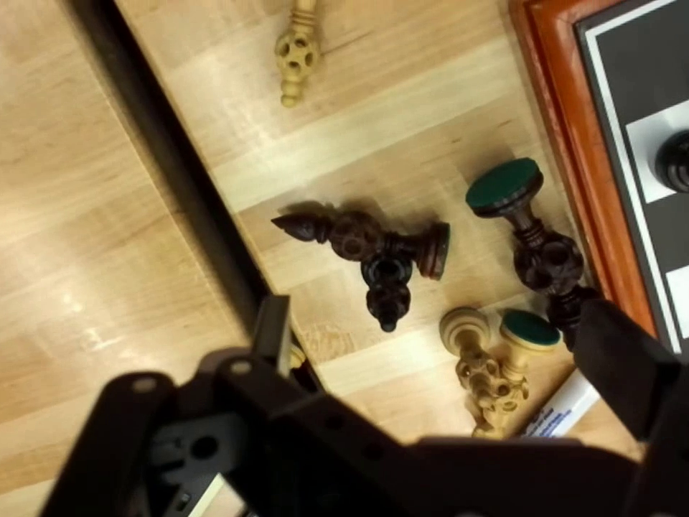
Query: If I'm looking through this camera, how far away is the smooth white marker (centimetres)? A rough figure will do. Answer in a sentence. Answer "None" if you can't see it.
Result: The smooth white marker sits 30 cm from the camera.
